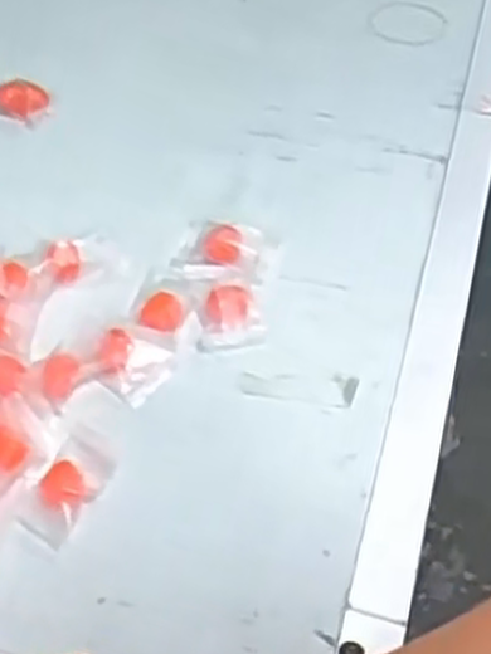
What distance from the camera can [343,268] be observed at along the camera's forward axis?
52.9 centimetres

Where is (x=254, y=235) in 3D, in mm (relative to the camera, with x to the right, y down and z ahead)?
(5, -48, 526)

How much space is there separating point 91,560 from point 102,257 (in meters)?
0.17

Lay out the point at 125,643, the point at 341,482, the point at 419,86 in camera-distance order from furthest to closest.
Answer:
the point at 419,86 > the point at 341,482 > the point at 125,643

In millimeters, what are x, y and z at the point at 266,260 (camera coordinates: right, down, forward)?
(11, -35, 524)

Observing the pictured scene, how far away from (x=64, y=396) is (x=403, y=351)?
0.17 meters

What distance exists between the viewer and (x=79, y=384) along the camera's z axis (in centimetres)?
47.5

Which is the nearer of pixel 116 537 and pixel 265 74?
pixel 116 537

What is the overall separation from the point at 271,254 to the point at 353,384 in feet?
0.30

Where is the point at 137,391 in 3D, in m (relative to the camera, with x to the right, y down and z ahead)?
(-0.052, 0.031, 0.475)

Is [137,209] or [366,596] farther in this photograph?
[137,209]

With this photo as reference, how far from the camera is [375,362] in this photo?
0.49 meters

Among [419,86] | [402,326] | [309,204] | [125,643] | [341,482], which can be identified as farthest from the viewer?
[419,86]

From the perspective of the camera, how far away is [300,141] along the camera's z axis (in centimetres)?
59.6

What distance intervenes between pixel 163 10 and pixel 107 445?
383 mm

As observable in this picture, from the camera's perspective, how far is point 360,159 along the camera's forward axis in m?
0.59

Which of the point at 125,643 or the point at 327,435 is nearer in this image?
the point at 125,643

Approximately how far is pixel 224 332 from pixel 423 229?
0.448ft

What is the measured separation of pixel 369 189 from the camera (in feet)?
1.89

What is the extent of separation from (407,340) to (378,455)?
0.07 m

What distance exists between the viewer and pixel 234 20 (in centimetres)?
68.6

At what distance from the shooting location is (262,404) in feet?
1.54

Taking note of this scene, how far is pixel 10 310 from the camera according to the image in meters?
0.48
